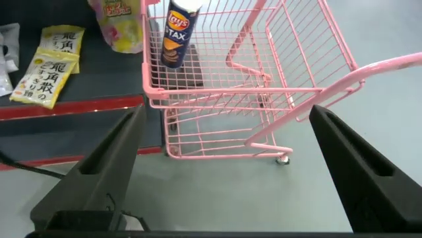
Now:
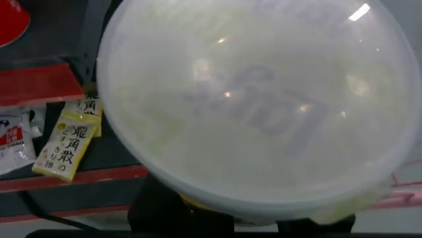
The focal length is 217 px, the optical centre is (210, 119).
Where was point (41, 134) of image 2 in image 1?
[17, 68]
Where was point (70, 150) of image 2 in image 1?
[50, 82]
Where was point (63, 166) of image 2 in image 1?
[43, 96]
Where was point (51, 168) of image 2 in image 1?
[31, 97]
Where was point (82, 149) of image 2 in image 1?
[61, 82]
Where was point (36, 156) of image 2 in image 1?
[13, 87]
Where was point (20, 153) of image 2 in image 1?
out of view
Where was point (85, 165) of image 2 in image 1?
[64, 98]
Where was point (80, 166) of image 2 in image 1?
[59, 97]
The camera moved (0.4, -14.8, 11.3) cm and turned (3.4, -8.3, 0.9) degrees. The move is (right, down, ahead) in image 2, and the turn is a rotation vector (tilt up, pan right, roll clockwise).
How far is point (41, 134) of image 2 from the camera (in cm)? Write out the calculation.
Match in image 1: (17, 68)
Lens distortion: small
Corrected for the turn = (17, 68) rotated by (-3.4, 8.3, -0.9) degrees = (68, 88)
Parallax in y = 88 - 134 = -46 px
Pixels from centre = 88 - 119 = -31 px
Depth = (focal length * move down - pixels from centre * move ahead) / parallax = (217 * (-14.8) - (-31) * 11.3) / (-46) = (-3211.6 - (-350.3)) / (-46) = -2861.3 / (-46) = 62.2 cm
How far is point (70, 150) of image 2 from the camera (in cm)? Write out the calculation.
Match in image 1: (50, 82)
Lens distortion: small
Corrected for the turn = (50, 82) rotated by (-3.4, 8.3, -0.9) degrees = (95, 100)
Parallax in y = 100 - 150 = -50 px
Pixels from centre = 100 - 119 = -19 px
Depth = (focal length * move down - pixels from centre * move ahead) / parallax = (217 * (-14.8) - (-19) * 11.3) / (-50) = (-3211.6 - (-214.7)) / (-50) = -2996.9 / (-50) = 59.9 cm
